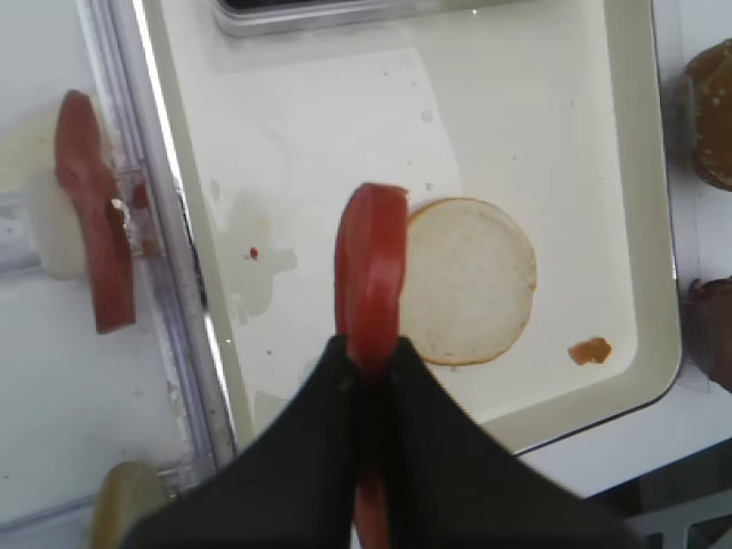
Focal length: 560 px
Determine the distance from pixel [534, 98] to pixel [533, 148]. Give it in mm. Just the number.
26

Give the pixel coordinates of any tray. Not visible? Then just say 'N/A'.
[618, 170]

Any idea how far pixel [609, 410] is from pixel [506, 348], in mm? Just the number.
74

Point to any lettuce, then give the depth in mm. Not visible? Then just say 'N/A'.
N/A

